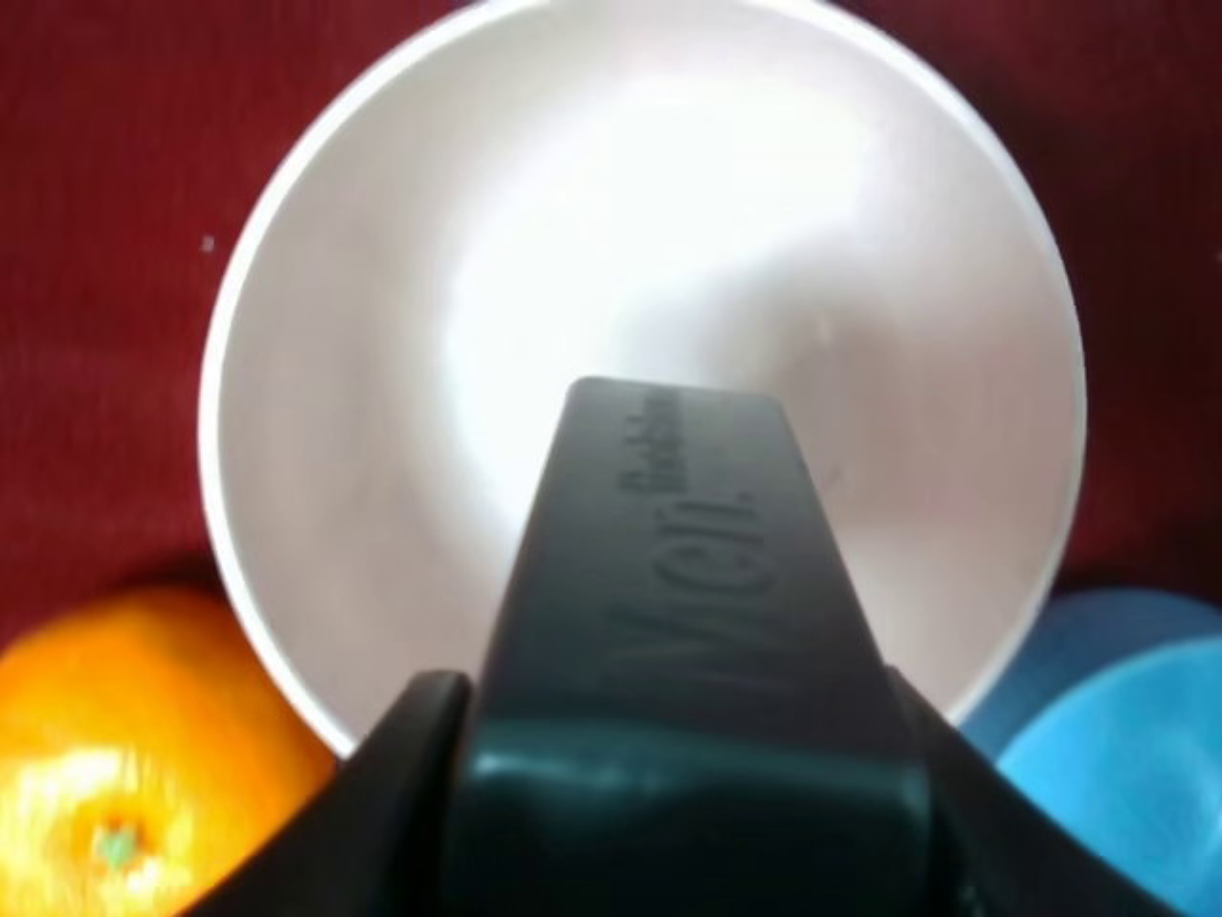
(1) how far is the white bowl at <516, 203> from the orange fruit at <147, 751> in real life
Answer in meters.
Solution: 0.133 m
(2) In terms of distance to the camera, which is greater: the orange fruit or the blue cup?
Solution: the blue cup
